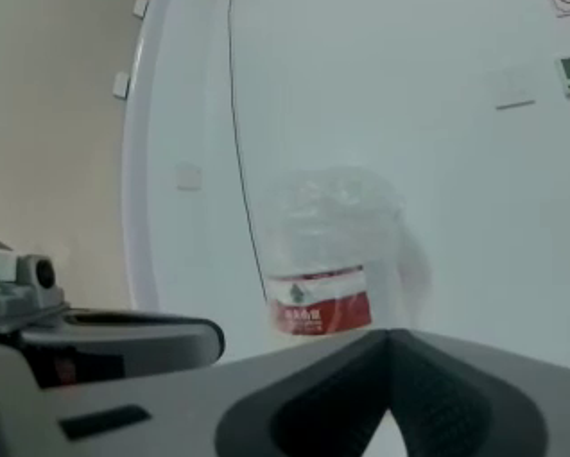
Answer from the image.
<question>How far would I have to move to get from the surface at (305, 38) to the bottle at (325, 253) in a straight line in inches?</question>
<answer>Around 26.8 in.</answer>
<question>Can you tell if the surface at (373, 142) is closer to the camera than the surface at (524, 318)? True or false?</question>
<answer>False.</answer>
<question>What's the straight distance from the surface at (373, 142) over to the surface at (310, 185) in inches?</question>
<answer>Around 11.3 in.</answer>
